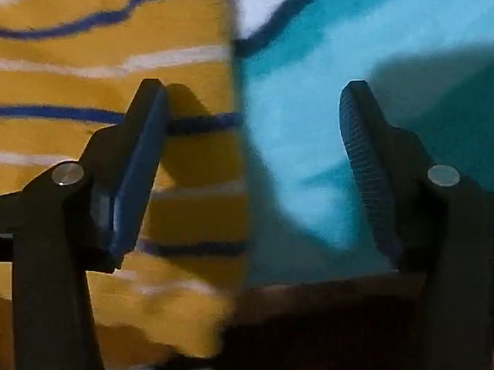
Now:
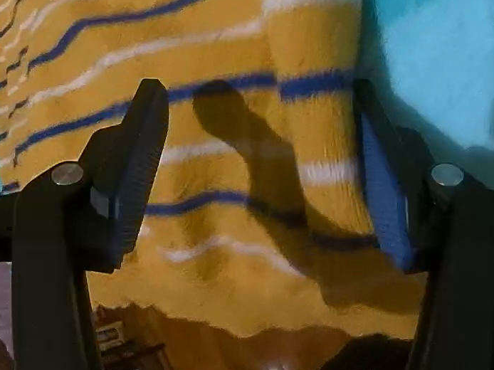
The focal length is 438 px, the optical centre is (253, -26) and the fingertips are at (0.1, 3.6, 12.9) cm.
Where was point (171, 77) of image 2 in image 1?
[28, 96]
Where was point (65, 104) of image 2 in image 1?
out of view
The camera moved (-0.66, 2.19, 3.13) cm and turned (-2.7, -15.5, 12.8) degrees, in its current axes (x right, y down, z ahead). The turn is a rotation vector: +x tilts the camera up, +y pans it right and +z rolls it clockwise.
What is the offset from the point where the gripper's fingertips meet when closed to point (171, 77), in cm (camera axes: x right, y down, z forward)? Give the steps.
Same point in image 1: (28, 96)
Lens distortion: too large to triangulate
Depth ~ 15.5 cm
Right of the camera ~ -3.0 cm
Down from the camera ~ 3.8 cm
Offset = (right, down, depth) - fingertips = (-3.0, 3.8, 15.5) - (0.1, 3.6, 12.9) = (-3.1, 0.2, 2.6) cm
Between the fingers? no
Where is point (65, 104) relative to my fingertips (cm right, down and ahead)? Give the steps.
Same point in image 1: out of view, so can't triangulate
Depth ~ 19.9 cm
Right of the camera ~ -9.5 cm
Down from the camera ~ 6.5 cm
Offset = (right, down, depth) - fingertips = (-9.5, 6.5, 19.9) - (0.1, 3.6, 12.9) = (-9.6, 2.9, 7.0) cm
Between the fingers? no
